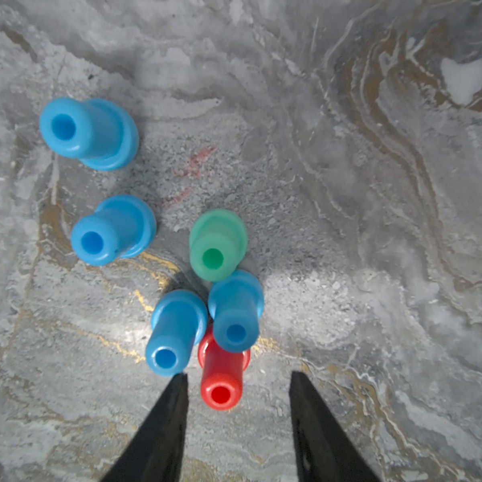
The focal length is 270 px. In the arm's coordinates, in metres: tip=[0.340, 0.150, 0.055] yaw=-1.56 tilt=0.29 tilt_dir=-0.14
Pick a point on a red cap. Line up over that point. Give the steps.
Red cap: pixel (223, 365)
Going straight down, the gripper lands at: (241, 350)
Error right in the picture ≈ -0.008 m
Error up in the picture ≈ -0.003 m
Picture right, in the arm's axes = (cos(yaw), sin(yaw)) = (cos(-1.56), sin(-1.56)) = (0.011, -1.000)
Picture up, in the arm's axes = (-sin(yaw), cos(yaw)) = (1.000, 0.011)
Move = error right × picture right + error up × picture up = -0.008 × (0.011, -1.000) + (-0.003) × (1.000, 0.011) = (-0.003, 0.008) m
Target = tip + move = (0.340, 0.150) + (-0.003, 0.008) = (0.337, 0.158) m
Distance to move = √((-0.003)² + 0.008²) = 0.009 m
Lined up before the move (within 0.02 m)? 0.009 < 0.02, so yes
